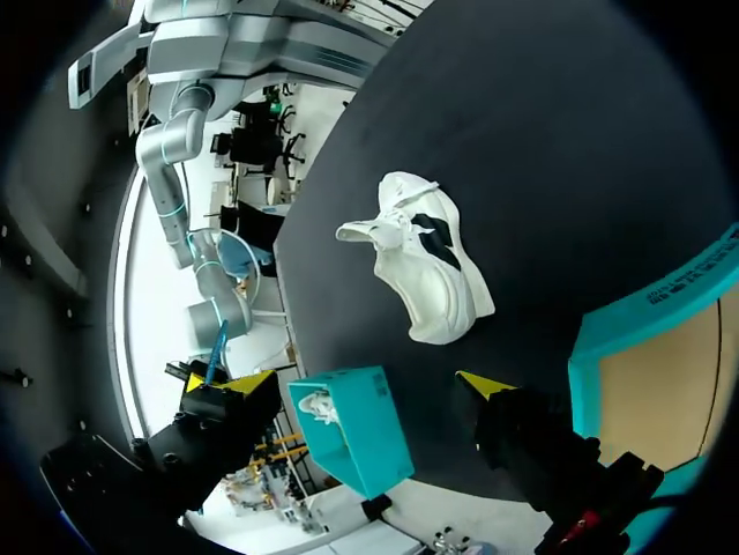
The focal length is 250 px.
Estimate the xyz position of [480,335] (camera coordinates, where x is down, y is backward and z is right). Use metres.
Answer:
(0.077, -0.327, 0.168)

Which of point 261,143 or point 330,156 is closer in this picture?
point 330,156

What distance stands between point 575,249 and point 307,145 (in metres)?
3.073

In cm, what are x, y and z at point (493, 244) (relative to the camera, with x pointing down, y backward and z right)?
(-5.3, -30.0, 17.3)

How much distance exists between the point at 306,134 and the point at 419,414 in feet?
10.397

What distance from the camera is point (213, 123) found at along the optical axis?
3640 mm

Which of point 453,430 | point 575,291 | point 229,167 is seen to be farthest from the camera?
point 229,167

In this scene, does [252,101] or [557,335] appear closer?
[557,335]

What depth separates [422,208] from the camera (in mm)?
332

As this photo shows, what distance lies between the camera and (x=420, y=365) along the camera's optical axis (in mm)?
432

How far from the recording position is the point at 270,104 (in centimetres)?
310.9

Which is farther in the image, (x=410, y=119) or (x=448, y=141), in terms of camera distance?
(x=410, y=119)

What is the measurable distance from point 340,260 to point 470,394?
0.578 m

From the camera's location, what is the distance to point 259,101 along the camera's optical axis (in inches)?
146.59

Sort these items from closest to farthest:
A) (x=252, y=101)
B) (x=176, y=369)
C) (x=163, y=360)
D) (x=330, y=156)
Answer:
1. (x=176, y=369)
2. (x=330, y=156)
3. (x=163, y=360)
4. (x=252, y=101)

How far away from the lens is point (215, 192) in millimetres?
3320

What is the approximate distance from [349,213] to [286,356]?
2.980 metres

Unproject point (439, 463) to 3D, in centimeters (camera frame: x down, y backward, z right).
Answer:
(37.8, -39.5, 15.2)

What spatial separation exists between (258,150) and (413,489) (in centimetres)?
392.6

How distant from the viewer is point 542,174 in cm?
22.4

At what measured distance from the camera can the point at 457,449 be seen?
360 millimetres

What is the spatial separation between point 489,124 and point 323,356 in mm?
777

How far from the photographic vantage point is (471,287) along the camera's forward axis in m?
0.305
